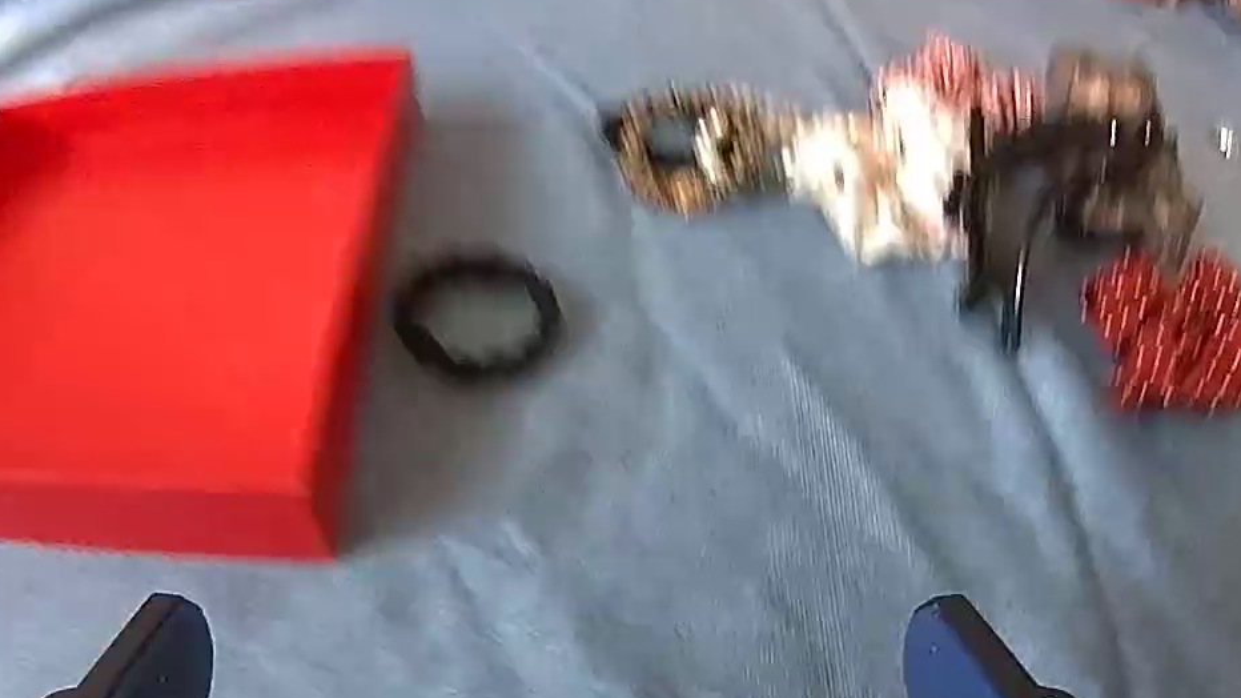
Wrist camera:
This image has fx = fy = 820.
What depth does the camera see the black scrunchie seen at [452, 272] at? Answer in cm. 29.2
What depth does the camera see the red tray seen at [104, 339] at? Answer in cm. 26.6
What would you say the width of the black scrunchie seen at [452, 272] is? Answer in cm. 5.7
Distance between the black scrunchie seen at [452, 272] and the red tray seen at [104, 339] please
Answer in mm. 132
